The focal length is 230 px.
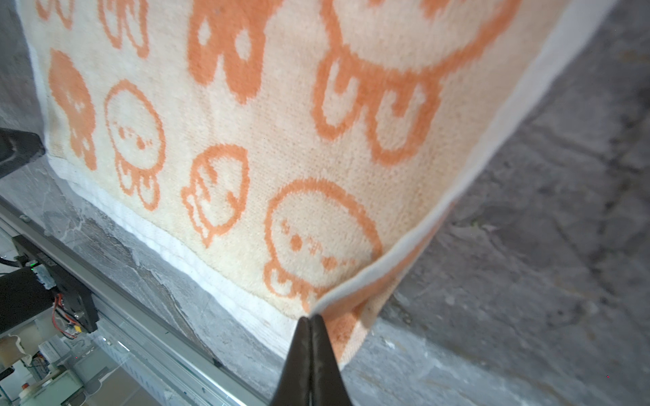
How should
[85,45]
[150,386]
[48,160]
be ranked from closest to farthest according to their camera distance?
1. [85,45]
2. [48,160]
3. [150,386]

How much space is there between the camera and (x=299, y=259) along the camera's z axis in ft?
0.331

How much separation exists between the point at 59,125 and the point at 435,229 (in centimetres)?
24.9

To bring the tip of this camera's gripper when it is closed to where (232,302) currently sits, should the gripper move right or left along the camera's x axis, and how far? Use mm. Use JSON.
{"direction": "left", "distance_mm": 47}

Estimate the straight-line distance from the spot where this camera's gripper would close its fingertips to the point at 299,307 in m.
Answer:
0.017

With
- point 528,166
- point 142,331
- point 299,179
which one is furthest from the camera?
point 142,331

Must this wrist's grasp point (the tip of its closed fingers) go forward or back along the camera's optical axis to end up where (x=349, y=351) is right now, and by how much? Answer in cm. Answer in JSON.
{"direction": "forward", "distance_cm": 1.9}

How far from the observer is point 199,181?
110 mm

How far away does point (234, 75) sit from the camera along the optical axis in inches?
3.30

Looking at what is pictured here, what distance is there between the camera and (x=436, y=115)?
0.214 ft

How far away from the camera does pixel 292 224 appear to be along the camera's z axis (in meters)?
0.096

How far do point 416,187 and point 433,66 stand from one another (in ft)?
0.108

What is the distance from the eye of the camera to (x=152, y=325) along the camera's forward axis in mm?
241

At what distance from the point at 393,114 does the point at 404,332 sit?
0.275 ft

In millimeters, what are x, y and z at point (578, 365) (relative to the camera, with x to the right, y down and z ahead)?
(85, 49, 72)

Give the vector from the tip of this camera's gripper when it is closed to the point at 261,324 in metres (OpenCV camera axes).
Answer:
(-0.028, 0.019, 0.040)

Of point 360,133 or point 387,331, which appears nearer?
point 360,133

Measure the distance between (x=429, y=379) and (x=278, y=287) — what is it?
77 millimetres

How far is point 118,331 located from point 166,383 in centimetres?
9.0

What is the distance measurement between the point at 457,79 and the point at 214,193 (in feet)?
0.334

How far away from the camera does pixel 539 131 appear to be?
2.31 inches

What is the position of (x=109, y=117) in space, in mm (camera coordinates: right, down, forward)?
(-114, -44, 129)

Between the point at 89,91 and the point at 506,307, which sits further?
the point at 89,91

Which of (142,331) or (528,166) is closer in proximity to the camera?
(528,166)

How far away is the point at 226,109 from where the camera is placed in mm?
90

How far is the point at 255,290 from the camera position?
0.403 feet

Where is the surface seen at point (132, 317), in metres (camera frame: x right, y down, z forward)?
(-0.193, 0.121, 0.247)
